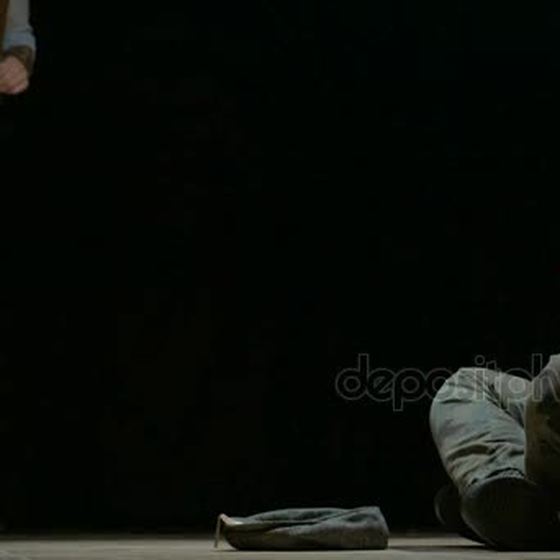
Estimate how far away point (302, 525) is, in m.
5.301
